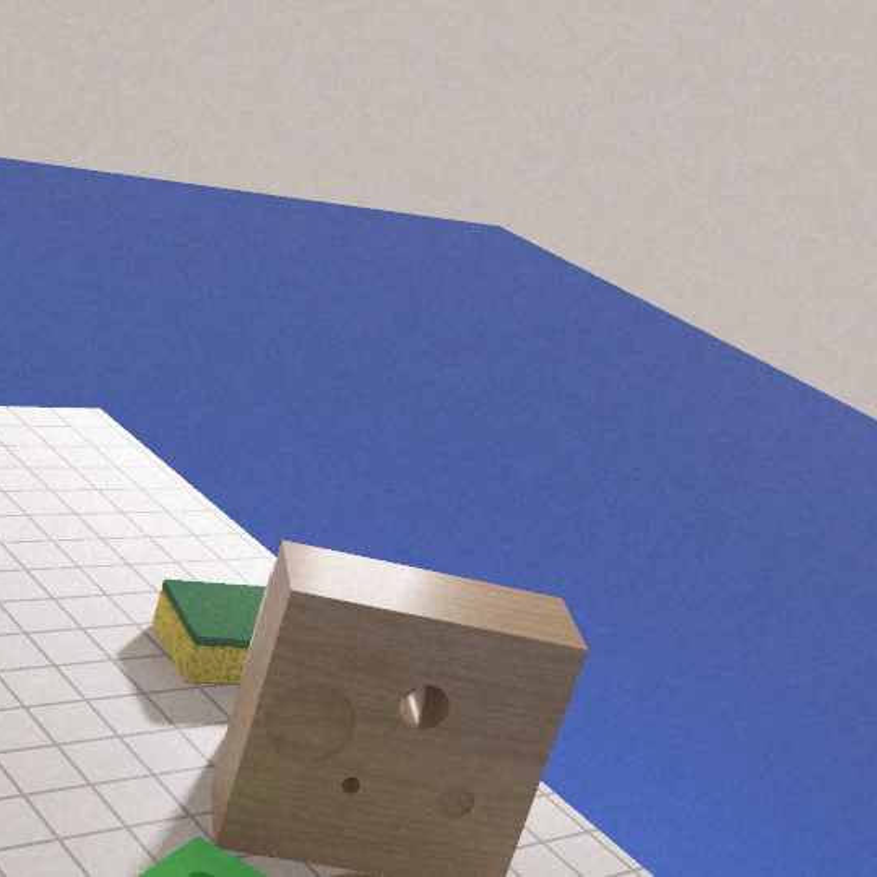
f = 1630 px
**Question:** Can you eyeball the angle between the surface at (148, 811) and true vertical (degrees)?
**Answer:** 90

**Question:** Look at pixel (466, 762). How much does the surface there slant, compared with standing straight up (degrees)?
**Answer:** 0

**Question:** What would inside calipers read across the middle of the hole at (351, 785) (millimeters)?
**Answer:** 9

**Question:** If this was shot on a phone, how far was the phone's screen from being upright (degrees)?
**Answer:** 17

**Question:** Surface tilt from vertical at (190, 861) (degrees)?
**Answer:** 90

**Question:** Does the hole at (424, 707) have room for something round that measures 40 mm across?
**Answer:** no

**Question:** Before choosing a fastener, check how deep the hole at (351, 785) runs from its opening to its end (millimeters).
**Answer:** 12

